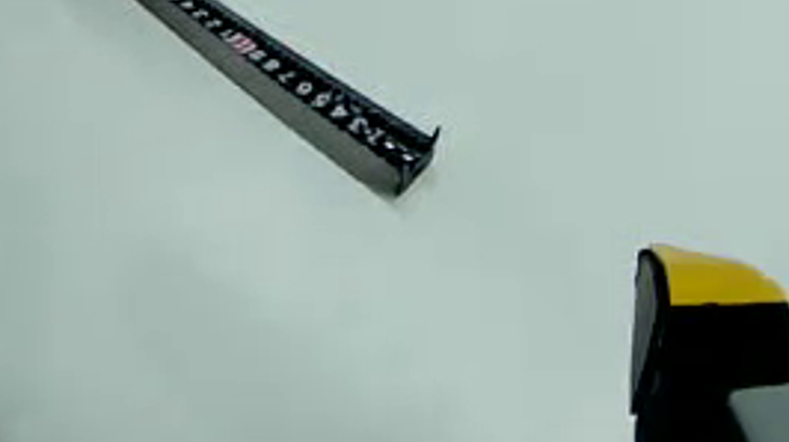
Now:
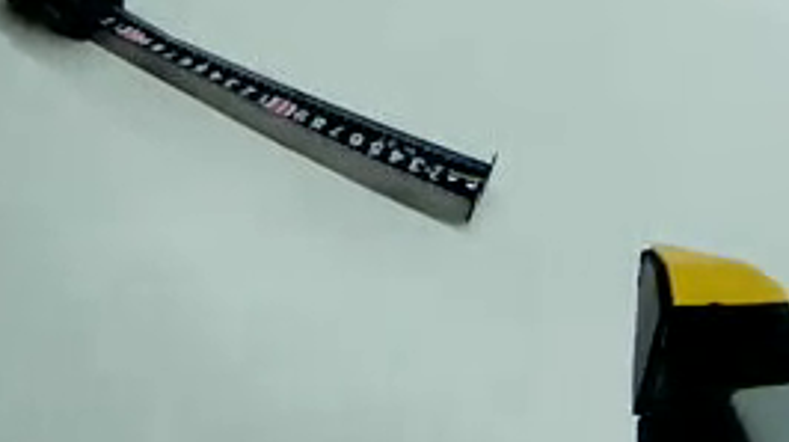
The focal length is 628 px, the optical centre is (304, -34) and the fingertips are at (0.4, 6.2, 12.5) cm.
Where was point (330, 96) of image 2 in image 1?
[293, 44]
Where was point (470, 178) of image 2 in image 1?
[407, 149]
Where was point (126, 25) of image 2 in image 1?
out of view
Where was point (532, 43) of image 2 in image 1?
[527, 23]
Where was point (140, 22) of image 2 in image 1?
out of view
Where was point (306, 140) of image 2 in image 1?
[257, 82]
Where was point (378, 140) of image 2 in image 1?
[325, 93]
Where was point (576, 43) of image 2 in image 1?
[577, 31]
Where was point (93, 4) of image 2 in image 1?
out of view
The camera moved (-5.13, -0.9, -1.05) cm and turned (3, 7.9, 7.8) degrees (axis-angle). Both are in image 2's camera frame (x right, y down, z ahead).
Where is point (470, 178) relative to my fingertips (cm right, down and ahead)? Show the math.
In image 1: (407, 149)
Lens distortion: significant, but it mostly cancels in the depth
Corrected for the turn = (407, 149) rotated by (-3, -7.9, -7.8) degrees = (347, 172)
Parallax in x = 347 - 470 = -123 px
Pixels from centre = 347 - 304 = 43 px
Depth = (focal length · move right - pixels from centre · move ahead) / parallax = (628 · (-5.13) - 43 · (-1.05)) / (-123) = (-3221.64 - (-45.15)) / (-123) = -3176.49 / (-123) = 25.8 cm
Right of the camera ≈ 7.3 cm
Down from the camera ≈ 9.3 cm
Offset = (right, down, depth) - fingertips = (7.3, 9.3, 25.8) - (0.4, 6.2, 12.5) = (6.9, 3.1, 13.3) cm
Would closing now pinch that exact spot? no
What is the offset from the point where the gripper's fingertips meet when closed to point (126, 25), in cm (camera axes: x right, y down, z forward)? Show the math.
In image 1: out of view, so can't triangulate
Depth by eye ≈ 34.3 cm
Right of the camera ≈ -10.0 cm
Down from the camera ≈ 3.3 cm
Offset = (right, down, depth) - fingertips = (-10.0, 3.3, 34.3) - (0.4, 6.2, 12.5) = (-10.4, -2.9, 21.8) cm
Would closing now pinch that exact spot? no
